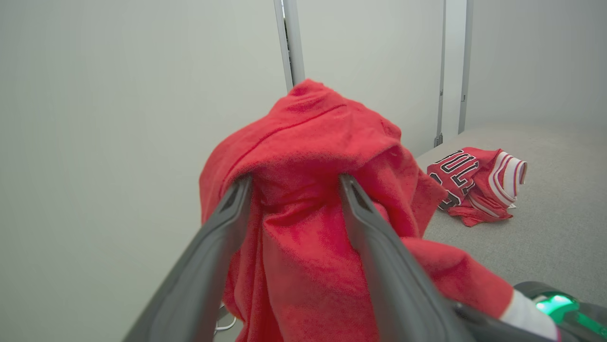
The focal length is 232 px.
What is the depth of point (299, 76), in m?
0.74
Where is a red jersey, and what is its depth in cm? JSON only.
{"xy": [474, 182], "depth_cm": 44.2}
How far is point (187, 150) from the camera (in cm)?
56.8
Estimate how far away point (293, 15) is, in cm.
67.9
